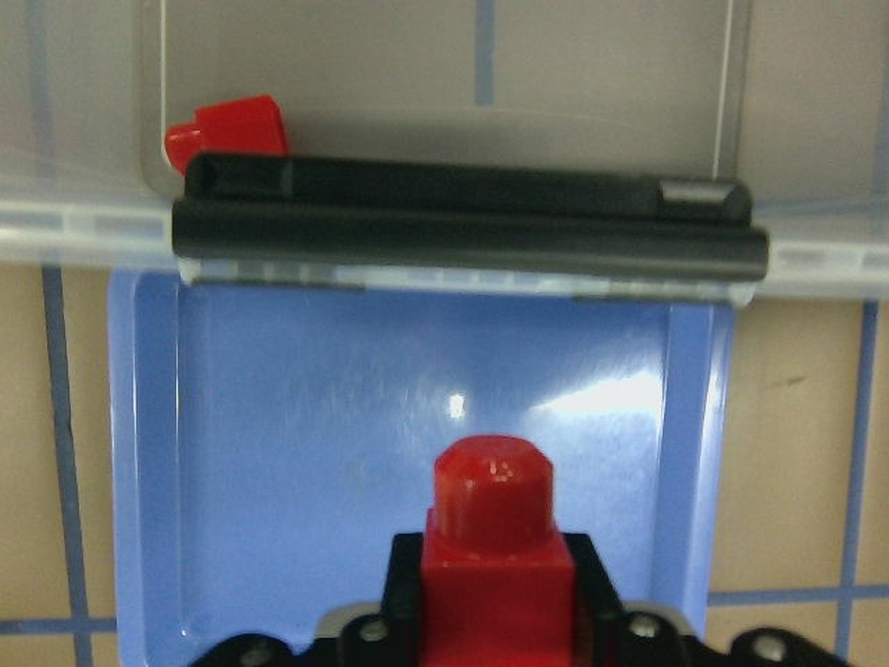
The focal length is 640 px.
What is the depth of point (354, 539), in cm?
37.8
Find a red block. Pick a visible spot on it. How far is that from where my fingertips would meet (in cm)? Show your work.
Where the fingertips would meet: at (497, 567), depth ≈ 16.0 cm
Red block: at (497, 566), depth ≈ 13.0 cm
Forward = object depth - fingertip depth = 13.0 - 16.0 = -3.0 cm
Right of the fingertips ≈ -0.2 cm
Down from the fingertips ≈ -1.1 cm
Distance = √(forward² + right² + down²) = √((-3.0)² + (-0.2)² + (-1.1)²) = 3.2 cm
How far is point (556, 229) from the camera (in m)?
0.191
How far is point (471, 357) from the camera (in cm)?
37.0
